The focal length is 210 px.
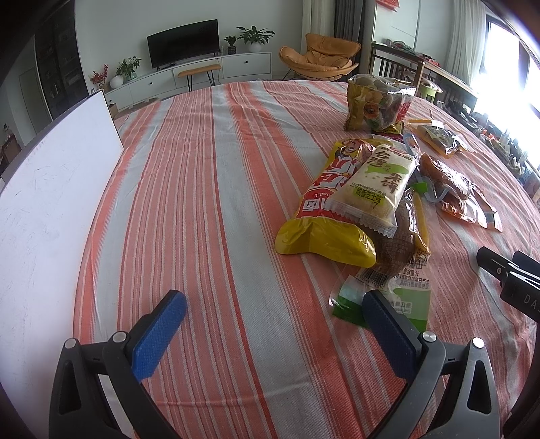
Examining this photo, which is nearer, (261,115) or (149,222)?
(149,222)

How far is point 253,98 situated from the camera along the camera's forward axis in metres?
0.307

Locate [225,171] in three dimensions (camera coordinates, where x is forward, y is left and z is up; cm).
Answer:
(18.3, 4.3, 5.6)

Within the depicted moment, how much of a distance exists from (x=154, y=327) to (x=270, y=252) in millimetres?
84

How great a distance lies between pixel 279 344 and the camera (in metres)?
0.100

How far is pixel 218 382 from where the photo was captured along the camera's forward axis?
8.6cm

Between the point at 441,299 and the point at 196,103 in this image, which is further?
the point at 196,103

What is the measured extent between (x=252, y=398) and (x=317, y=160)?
0.654ft

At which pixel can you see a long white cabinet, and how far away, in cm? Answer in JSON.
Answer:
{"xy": [160, 84], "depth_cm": 179.2}

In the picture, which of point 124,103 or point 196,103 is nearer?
point 196,103

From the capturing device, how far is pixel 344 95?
1.124 feet

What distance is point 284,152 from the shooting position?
0.658 ft

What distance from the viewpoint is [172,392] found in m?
0.079

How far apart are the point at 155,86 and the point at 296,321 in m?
2.886

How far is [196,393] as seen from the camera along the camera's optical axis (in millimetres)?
81

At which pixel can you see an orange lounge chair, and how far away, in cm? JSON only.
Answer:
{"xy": [319, 57], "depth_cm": 152.8}

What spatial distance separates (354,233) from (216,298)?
0.292ft

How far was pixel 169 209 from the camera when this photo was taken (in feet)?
0.513

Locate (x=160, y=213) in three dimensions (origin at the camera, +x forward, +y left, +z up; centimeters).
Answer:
(15.4, 9.2, 1.5)

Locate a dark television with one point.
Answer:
(184,42)
